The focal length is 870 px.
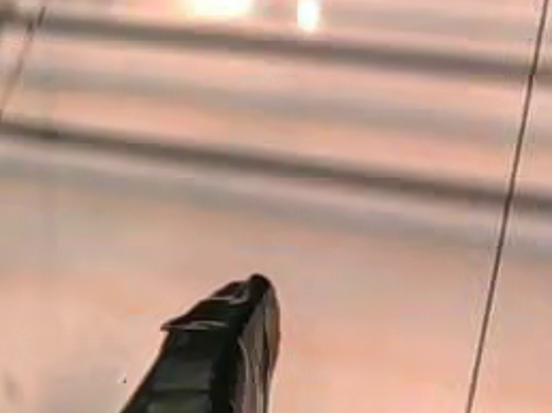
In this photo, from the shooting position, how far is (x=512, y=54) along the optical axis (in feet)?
2.602

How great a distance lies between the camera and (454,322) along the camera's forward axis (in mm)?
726

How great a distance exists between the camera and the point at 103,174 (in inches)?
34.30

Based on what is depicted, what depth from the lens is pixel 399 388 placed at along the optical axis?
2.371ft

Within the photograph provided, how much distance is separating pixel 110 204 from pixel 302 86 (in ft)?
0.729

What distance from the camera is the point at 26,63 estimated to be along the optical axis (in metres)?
0.940

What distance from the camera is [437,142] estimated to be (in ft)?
2.566

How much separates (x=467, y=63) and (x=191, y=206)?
0.297 metres

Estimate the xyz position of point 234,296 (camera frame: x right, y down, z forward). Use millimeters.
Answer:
(-5, 10, 98)

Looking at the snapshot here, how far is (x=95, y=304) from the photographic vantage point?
0.830m

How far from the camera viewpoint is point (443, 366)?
71.7 centimetres

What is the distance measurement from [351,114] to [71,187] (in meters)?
0.292

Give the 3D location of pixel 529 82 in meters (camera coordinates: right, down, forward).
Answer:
(0.235, -0.115, 0.779)

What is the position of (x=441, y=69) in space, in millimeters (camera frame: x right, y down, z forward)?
(159, -130, 806)

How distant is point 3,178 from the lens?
0.902 meters

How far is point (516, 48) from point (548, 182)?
0.458 feet
